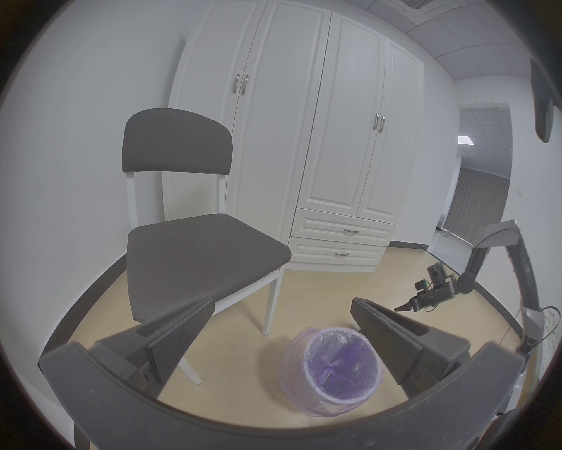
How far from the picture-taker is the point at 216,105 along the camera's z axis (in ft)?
1.996

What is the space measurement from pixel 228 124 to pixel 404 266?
1955mm

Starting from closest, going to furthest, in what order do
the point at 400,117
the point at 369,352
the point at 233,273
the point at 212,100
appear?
the point at 233,273 < the point at 369,352 < the point at 212,100 < the point at 400,117

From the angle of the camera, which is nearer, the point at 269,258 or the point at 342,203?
the point at 269,258

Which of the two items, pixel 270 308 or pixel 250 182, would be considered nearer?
pixel 270 308

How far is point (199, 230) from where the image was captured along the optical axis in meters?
0.417

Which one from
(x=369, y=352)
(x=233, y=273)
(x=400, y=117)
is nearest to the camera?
(x=233, y=273)

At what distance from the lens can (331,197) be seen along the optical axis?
0.856m

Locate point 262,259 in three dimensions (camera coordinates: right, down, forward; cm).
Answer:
(-4.2, 8.0, 35.3)

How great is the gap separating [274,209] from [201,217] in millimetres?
440

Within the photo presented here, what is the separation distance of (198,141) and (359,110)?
33.20 inches

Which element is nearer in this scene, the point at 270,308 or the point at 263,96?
the point at 270,308

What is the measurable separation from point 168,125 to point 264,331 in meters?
0.828

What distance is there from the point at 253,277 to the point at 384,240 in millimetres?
1104

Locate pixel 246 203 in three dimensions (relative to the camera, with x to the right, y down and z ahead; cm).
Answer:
(-19.1, -12.3, 82.9)

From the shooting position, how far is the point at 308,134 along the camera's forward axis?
71.2cm

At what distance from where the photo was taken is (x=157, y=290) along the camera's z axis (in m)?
0.201

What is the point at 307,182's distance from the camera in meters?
0.813

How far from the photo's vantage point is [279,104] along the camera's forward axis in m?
0.640

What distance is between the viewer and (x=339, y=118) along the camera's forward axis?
683 mm

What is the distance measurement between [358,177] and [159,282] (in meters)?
0.992

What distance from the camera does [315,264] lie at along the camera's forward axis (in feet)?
3.443

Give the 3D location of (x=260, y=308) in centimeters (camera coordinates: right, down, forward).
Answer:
(-9.8, 41.5, 69.8)
